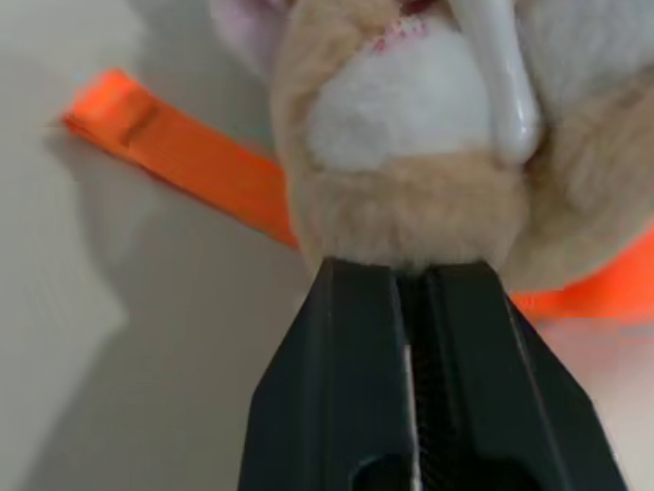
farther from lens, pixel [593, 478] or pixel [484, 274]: Pixel [484, 274]
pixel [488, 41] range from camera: 8.9 cm
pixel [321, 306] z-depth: 7.7 cm
